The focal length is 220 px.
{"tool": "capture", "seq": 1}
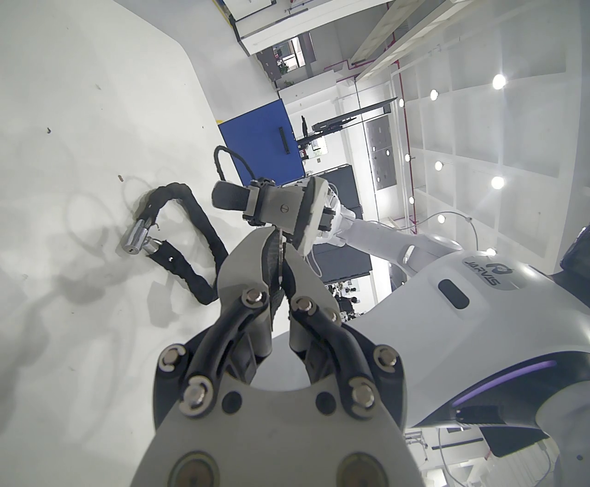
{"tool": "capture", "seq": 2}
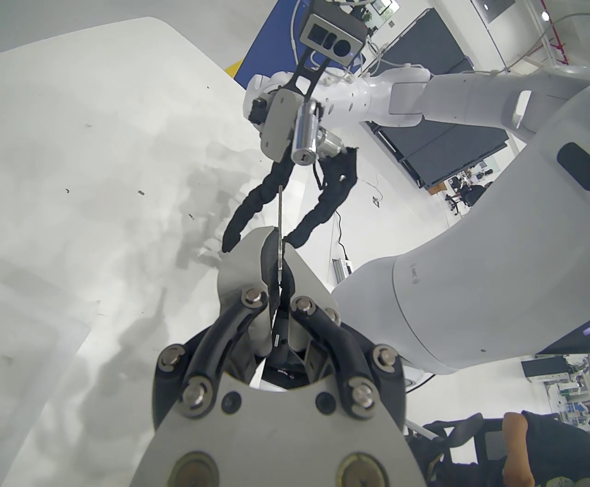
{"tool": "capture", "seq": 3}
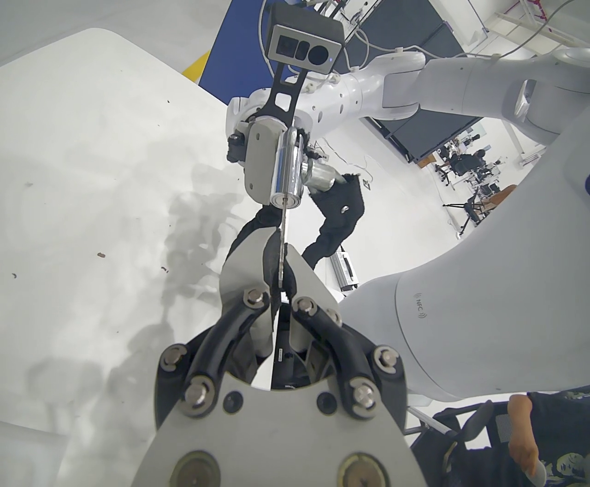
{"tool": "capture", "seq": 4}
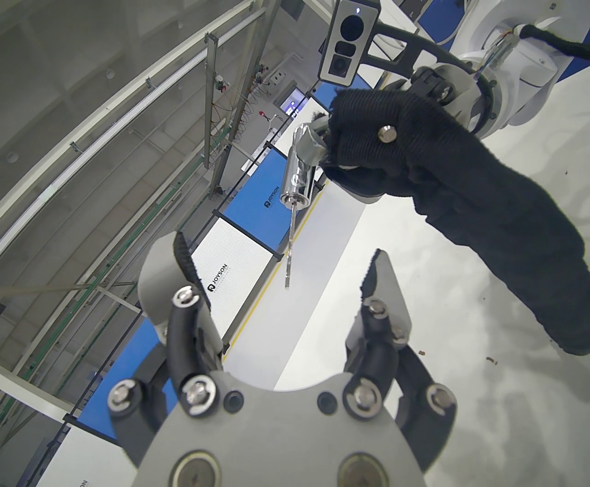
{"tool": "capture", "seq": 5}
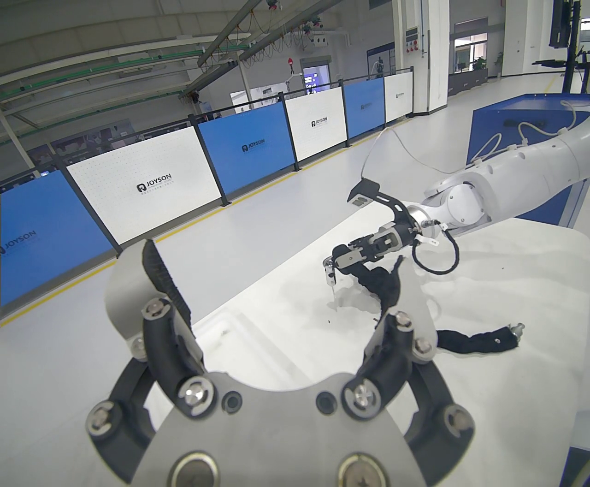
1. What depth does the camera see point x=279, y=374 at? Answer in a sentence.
Seen from the camera, point x=279, y=374 lies at a depth of 0.38 m.
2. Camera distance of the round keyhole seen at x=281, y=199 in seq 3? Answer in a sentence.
The round keyhole seen at x=281, y=199 in seq 3 has a depth from the camera of 0.14 m.
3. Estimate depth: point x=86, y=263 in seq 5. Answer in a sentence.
In camera coordinates, point x=86, y=263 in seq 5 has a depth of 2.36 m.
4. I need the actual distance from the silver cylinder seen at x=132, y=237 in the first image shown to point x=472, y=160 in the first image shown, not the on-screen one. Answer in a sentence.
The 3D distance between the silver cylinder seen at x=132, y=237 in the first image shown and point x=472, y=160 in the first image shown comes to 5.27 m.
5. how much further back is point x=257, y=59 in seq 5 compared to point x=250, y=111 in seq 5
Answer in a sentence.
The additional distance from the camera to point x=257, y=59 in seq 5, beyond point x=250, y=111 in seq 5, is 2.45 m.
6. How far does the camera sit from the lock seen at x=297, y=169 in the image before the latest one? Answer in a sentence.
The distance between the lens and the lock seen at x=297, y=169 in the image before the latest one is 0.13 m.
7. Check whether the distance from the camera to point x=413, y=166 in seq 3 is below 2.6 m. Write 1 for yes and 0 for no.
0
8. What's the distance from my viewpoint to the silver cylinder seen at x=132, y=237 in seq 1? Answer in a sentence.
The distance from the camera to the silver cylinder seen at x=132, y=237 in seq 1 is 0.27 m.
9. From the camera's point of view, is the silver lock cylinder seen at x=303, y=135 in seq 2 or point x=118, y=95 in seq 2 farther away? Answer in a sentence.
Between point x=118, y=95 in seq 2 and the silver lock cylinder seen at x=303, y=135 in seq 2, the object deeper in the scene is point x=118, y=95 in seq 2.
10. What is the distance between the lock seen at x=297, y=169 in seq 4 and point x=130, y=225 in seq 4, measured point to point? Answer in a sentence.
From the lock seen at x=297, y=169 in seq 4 to point x=130, y=225 in seq 4 it is 6.64 m.
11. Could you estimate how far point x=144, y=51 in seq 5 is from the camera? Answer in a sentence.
Seen from the camera, point x=144, y=51 in seq 5 lies at a depth of 4.52 m.
